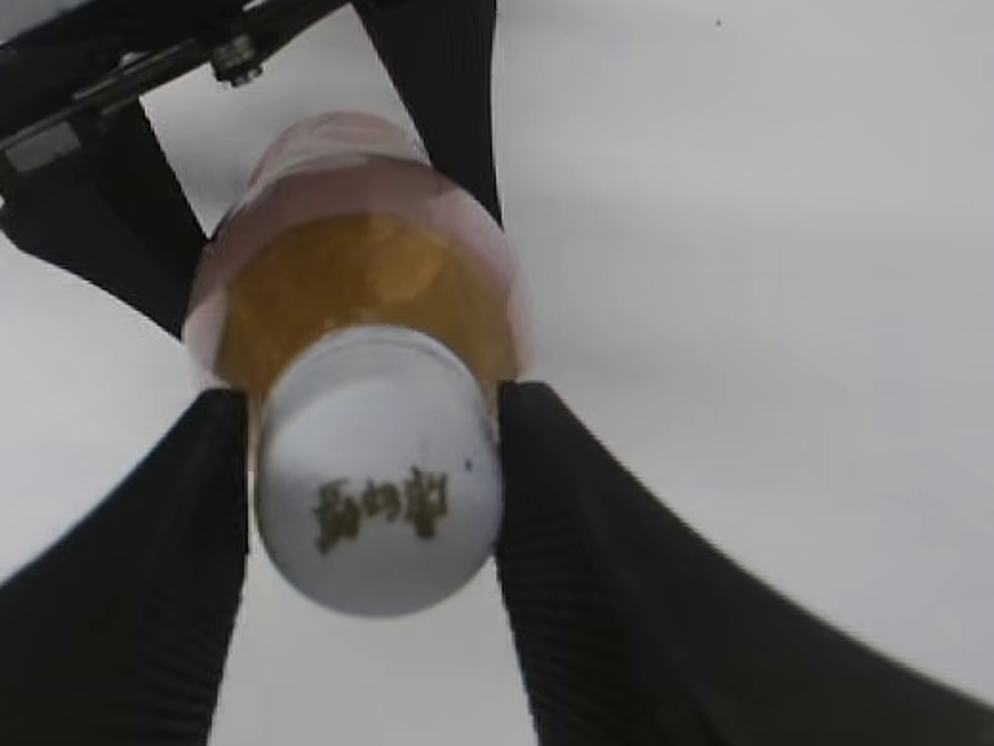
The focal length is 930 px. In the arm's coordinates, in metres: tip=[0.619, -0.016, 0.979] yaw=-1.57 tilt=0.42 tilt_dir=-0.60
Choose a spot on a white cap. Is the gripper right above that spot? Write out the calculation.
White cap: pixel (378, 491)
Going straight down, the gripper lands at: (379, 450)
Gap right in the picture ~ -0.005 m
Gap up in the picture ~ 0.001 m
Picture right, in the arm's axes = (cos(yaw), sin(yaw)) = (cos(-1.57), sin(-1.57)) = (0.001, -1.000)
Picture up, in the arm's axes = (-sin(yaw), cos(yaw)) = (1.000, 0.001)
Move = gap right * picture right + gap up * picture up = -0.005 * (0.001, -1.000) + 0.001 * (1.000, 0.001) = (0.001, 0.005) m
New position = tip + move = (0.619, -0.016) + (0.001, 0.005) = (0.620, -0.011) m
Length of the move = sqrt(0.001**2 + 0.005**2) = 0.005 m
Lined up (within 0.02 m)? 0.005 < 0.02, so yes
